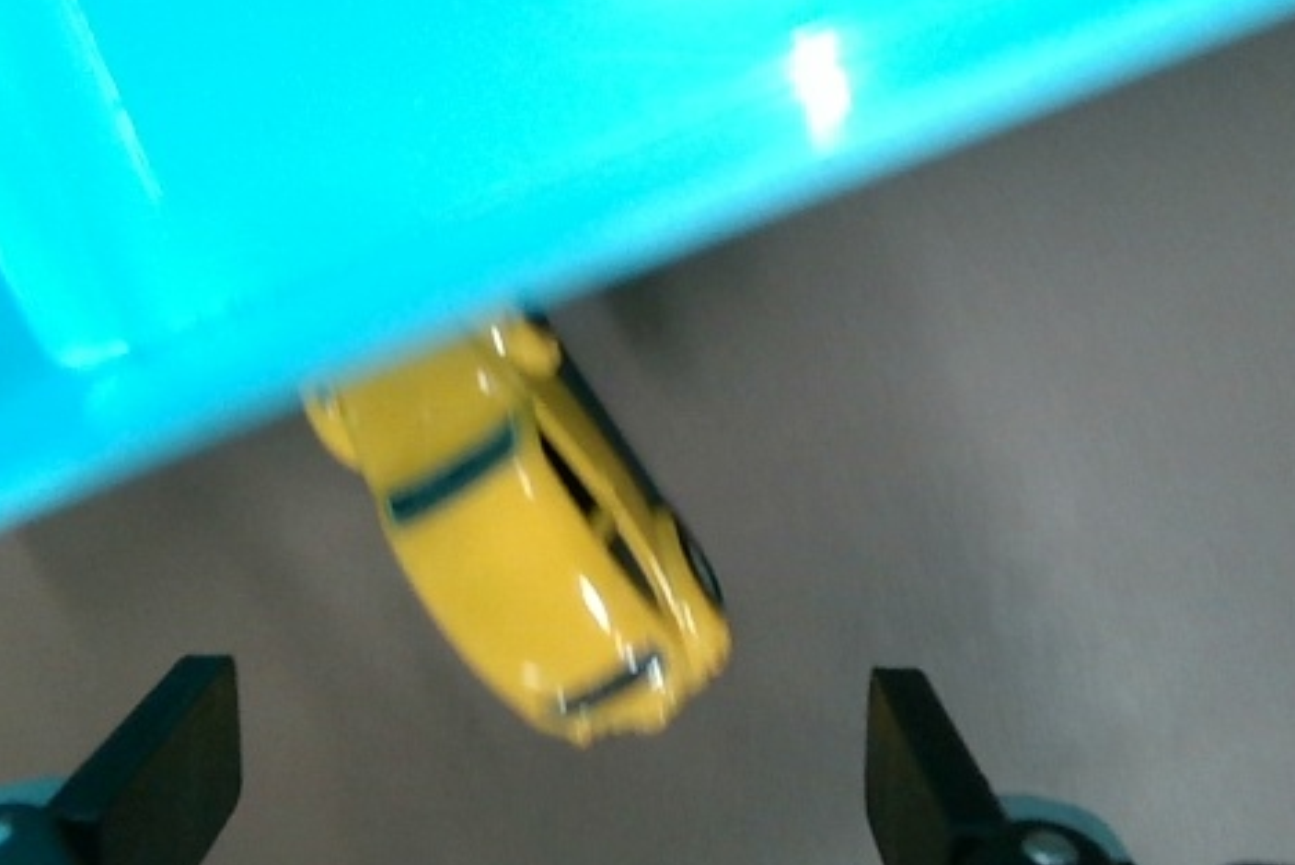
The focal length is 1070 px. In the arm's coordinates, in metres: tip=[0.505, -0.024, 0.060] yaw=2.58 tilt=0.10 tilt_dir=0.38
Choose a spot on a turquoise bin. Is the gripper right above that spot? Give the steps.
Turquoise bin: at (222, 20)
Going straight down, the gripper lands at: (577, 626)
Offset right in the image ≈ -0.071 m
Offset up in the image ≈ 0.113 m
Image right, in the arm's axes = (cos(yaw), sin(yaw)) = (cos(2.58), sin(2.58)) = (-0.846, 0.533)
Image up, in the arm's axes = (-sin(yaw), cos(yaw)) = (-0.533, -0.846)
Move = offset right × image right + offset up × image up = -0.071 × (-0.846, 0.533) + 0.113 × (-0.533, -0.846) = (0.000, -0.133) m
Target = tip + move = (0.505, -0.024) + (0.000, -0.133) = (0.505, -0.157) m
Length of the move = √(0.000² + (-0.133)²) = 0.133 m
Lined up (within 0.02 m)? 0.133 ≥ 0.02, so no
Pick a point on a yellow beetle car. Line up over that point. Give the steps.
Yellow beetle car: at (531, 529)
Going straight down, the gripper lands at: (577, 626)
Offset right in the image ≈ -0.008 m
Offset up in the image ≈ 0.020 m
Image right, in the arm's axes = (cos(yaw), sin(yaw)) = (cos(2.58), sin(2.58)) = (-0.846, 0.533)
Image up, in the arm's axes = (-sin(yaw), cos(yaw)) = (-0.533, -0.846)
Move = offset right × image right + offset up × image up = -0.008 × (-0.846, 0.533) + 0.020 × (-0.533, -0.846) = (-0.004, -0.021) m
Target = tip + move = (0.505, -0.024) + (-0.004, -0.021) = (0.501, -0.045) m
Length of the move = √((-0.004)² + (-0.021)²) = 0.021 m
Lined up already (within 0.02 m)? 0.021 ≥ 0.02, so no
